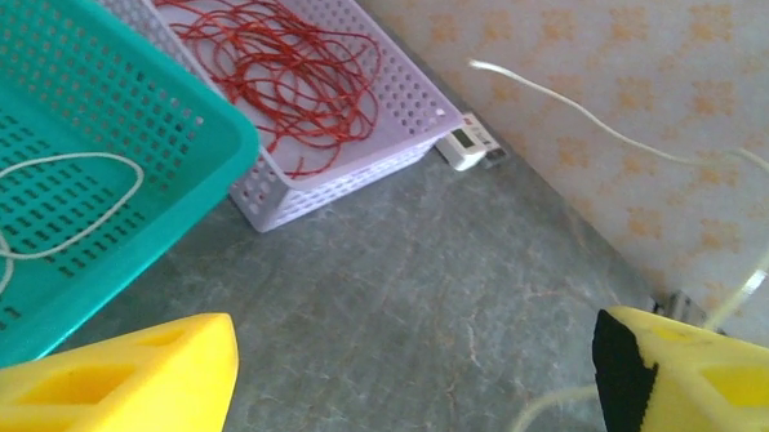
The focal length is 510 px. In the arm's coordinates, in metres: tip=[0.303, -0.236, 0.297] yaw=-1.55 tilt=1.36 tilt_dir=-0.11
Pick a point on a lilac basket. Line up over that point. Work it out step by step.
Lilac basket: at (323, 186)
Spot straight below the gripper: below the image
Offset right in the image ≈ 0.037 m
Offset up in the image ≈ 0.234 m
Image right, in the arm's axes = (cos(yaw), sin(yaw)) = (cos(-1.55), sin(-1.55)) = (0.021, -1.000)
Image up, in the arm's axes = (-sin(yaw), cos(yaw)) = (1.000, 0.021)
Move = offset right · image right + offset up · image up = 0.037 · (0.021, -1.000) + 0.234 · (1.000, 0.021) = (0.235, -0.032) m
New position = tip + move = (0.303, -0.236) + (0.235, -0.032) = (0.538, -0.268) m
Distance to move = √(0.235² + (-0.032)²) = 0.237 m
Lined up already (within 0.02 m)? 0.237 ≥ 0.02, so no
